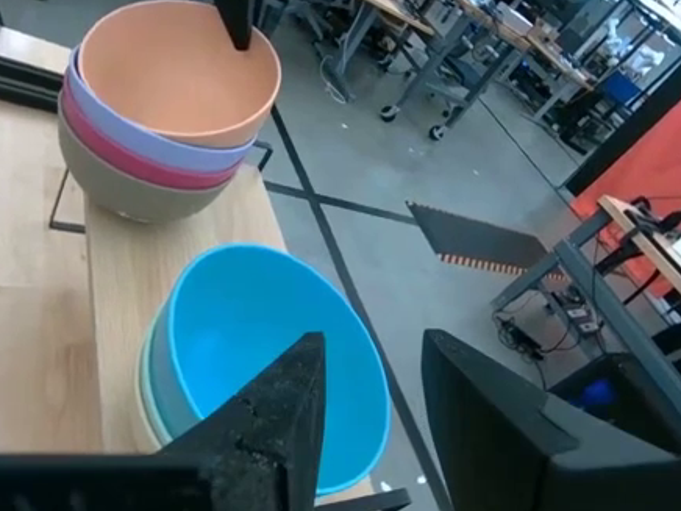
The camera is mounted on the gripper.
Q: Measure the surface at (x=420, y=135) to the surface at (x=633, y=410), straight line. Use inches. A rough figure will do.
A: ~105 inches
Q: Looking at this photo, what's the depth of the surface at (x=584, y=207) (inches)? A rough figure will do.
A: ~204 inches
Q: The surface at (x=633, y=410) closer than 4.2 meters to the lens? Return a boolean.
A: true
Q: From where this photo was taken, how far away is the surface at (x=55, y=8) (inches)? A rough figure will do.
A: ~97 inches
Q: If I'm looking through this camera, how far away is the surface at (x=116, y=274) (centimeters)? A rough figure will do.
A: ~39 centimeters
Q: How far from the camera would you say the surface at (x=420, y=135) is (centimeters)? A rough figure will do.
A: ~411 centimeters
